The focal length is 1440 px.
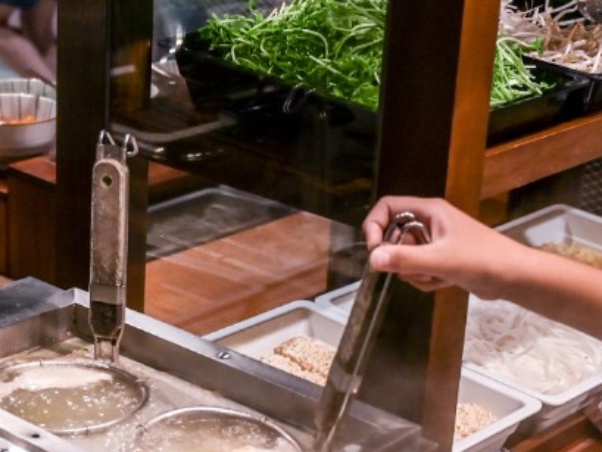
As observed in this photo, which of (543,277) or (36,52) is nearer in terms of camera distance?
(543,277)

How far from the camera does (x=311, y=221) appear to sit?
85.2 inches

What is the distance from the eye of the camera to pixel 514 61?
6.14 feet

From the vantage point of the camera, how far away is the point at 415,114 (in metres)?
1.61

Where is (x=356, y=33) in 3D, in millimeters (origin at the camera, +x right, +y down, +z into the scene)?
(68, -239, 1806)

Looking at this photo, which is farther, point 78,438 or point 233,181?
point 233,181

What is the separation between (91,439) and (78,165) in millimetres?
553

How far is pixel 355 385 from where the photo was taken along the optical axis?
150 cm

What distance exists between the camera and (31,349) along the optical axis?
1.73m

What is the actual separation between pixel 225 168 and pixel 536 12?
0.64 metres

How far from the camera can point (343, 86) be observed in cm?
176

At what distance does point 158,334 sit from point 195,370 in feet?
0.22

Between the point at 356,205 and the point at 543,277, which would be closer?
the point at 543,277

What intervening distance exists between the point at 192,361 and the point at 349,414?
22cm

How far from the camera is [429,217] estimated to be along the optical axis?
4.68 feet

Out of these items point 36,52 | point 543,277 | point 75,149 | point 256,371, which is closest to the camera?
point 543,277

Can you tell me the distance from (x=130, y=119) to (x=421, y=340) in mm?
519

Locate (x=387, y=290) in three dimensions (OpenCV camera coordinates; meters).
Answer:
(0.09, 0.07, 1.47)

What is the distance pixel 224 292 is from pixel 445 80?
760 mm

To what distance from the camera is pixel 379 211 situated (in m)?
1.48

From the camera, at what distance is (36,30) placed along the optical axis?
531 centimetres

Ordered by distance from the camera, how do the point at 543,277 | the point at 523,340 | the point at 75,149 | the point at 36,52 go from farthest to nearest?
1. the point at 36,52
2. the point at 523,340
3. the point at 75,149
4. the point at 543,277

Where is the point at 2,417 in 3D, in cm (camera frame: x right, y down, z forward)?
(-31, 20, 147)
